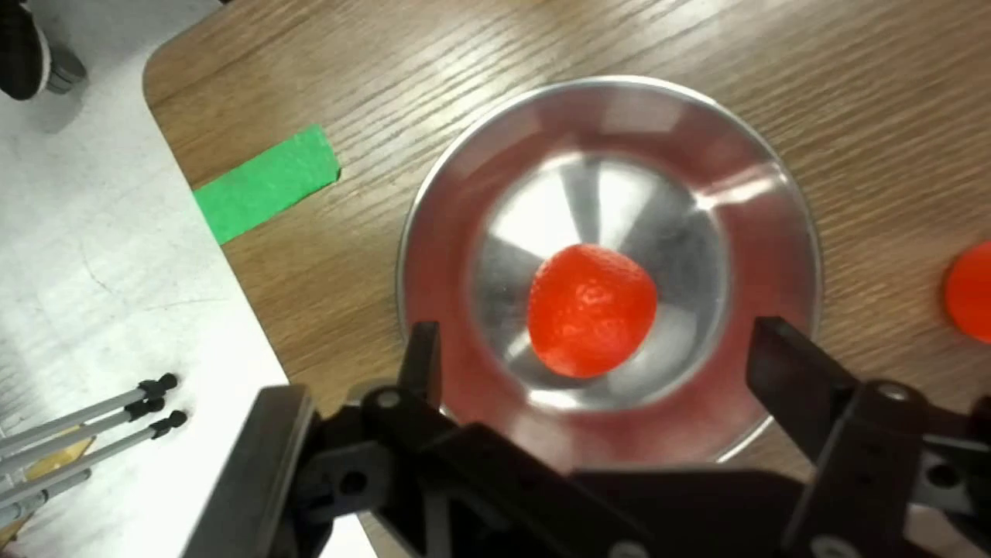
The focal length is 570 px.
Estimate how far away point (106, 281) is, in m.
1.002
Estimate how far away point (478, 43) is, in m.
0.213
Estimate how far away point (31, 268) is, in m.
1.015
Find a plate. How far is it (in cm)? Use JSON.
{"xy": [681, 225], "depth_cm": 20.6}
